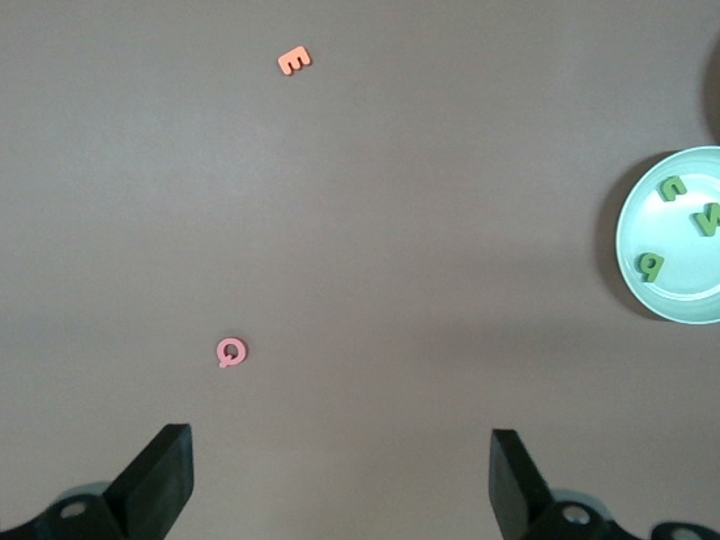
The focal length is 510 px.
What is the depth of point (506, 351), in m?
0.60
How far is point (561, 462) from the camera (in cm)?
61.9
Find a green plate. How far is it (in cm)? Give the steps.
Pixel: (697, 276)
Endpoints: (701, 147), (701, 323)
Apparent size = 323 - 147 = 176 px
Real size ≈ 19.9 cm
Depth = focal length × real size / apparent size = 510 × 19.9 / 176 = 57.7 cm
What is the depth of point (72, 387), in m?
0.60
